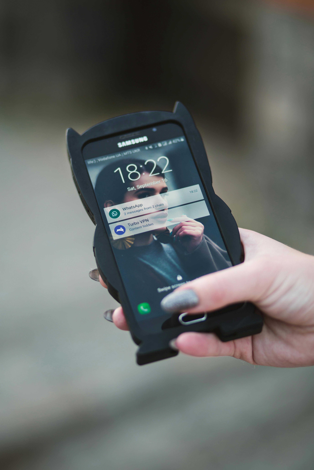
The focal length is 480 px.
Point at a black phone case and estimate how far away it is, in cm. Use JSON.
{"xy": [104, 252], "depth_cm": 31.4}
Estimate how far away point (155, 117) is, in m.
0.347
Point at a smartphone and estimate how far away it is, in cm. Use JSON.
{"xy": [157, 223], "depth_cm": 32.4}
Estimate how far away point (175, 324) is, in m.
0.295
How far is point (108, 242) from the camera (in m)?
0.318
